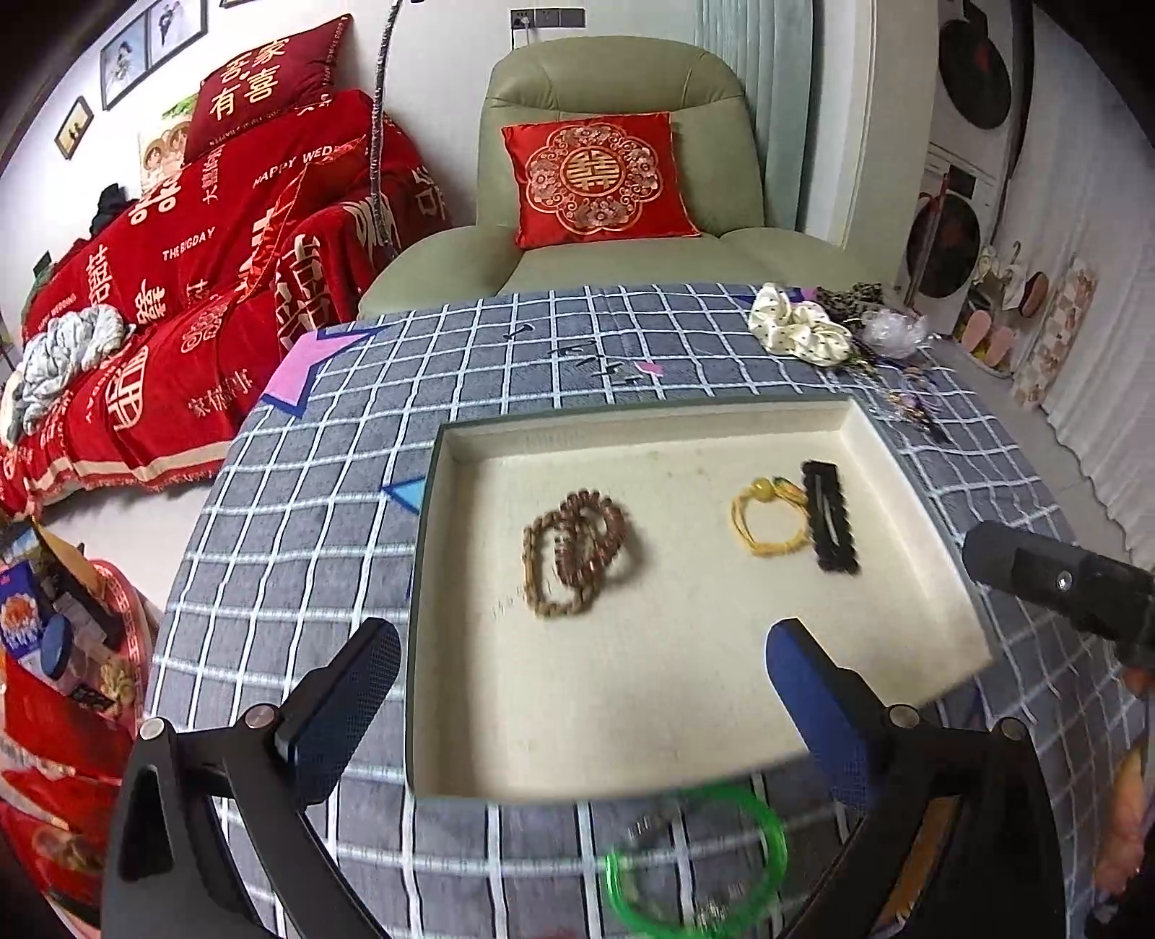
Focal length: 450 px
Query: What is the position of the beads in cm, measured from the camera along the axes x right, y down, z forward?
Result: [0.0, 3.0, 22.7]
